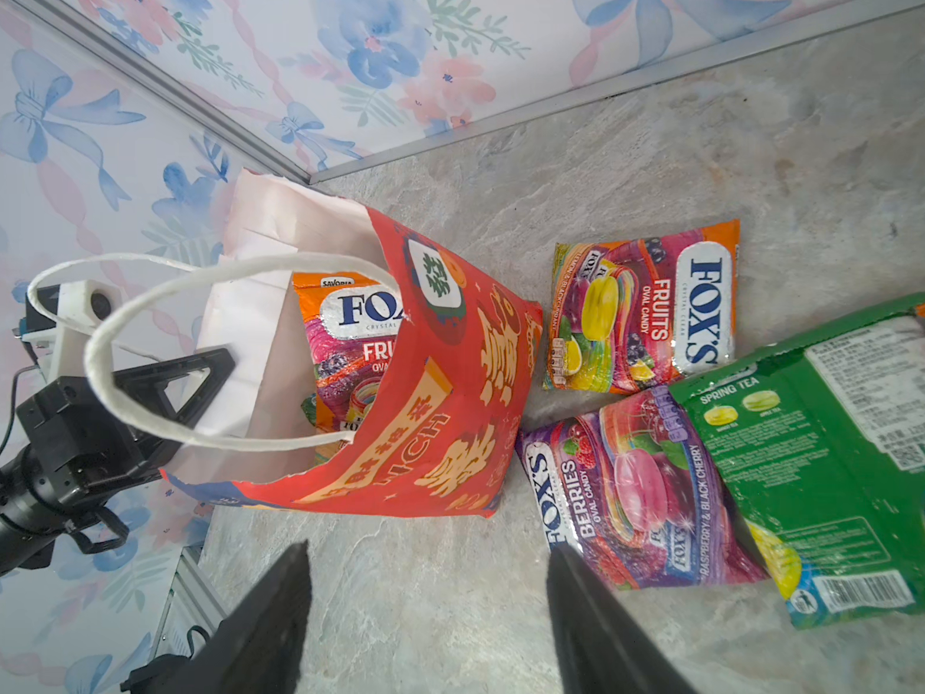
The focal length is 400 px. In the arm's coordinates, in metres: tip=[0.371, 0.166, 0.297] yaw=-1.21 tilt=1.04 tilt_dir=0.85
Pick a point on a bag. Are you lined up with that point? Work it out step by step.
Bag: at (425, 459)
Spot straight below the gripper: (644, 532)
Offset right in the image ≈ -0.075 m
Offset up in the image ≈ 0.038 m
Image right, in the arm's axes = (cos(yaw), sin(yaw)) = (cos(-1.21), sin(-1.21)) = (0.353, -0.936)
Image up, in the arm's axes = (-sin(yaw), cos(yaw)) = (0.936, 0.353)
Move = offset right × image right + offset up × image up = -0.075 × (0.353, -0.936) + 0.038 × (0.936, 0.353) = (0.009, 0.084) m
Target = tip + move = (0.371, 0.166) + (0.009, 0.084) = (0.380, 0.250) m
Length of the move = √(0.009² + 0.084²) = 0.084 m
Lined up (within 0.02 m)? 0.084 ≥ 0.02, so no
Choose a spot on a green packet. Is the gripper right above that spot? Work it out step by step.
Green packet: at (838, 426)
Spot straight below the gripper: (644, 532)
Offset right in the image ≈ 0.115 m
Offset up in the image ≈ 0.055 m
Image right, in the arm's axes = (cos(yaw), sin(yaw)) = (cos(-1.21), sin(-1.21)) = (0.353, -0.936)
Image up, in the arm's axes = (-sin(yaw), cos(yaw)) = (0.936, 0.353)
Move = offset right × image right + offset up × image up = 0.115 × (0.353, -0.936) + 0.055 × (0.936, 0.353) = (0.092, -0.088) m
Target = tip + move = (0.371, 0.166) + (0.092, -0.088) = (0.463, 0.078) m
Length of the move = √(0.092² + (-0.088)²) = 0.127 m
Lined up (within 0.02 m)? 0.127 ≥ 0.02, so no
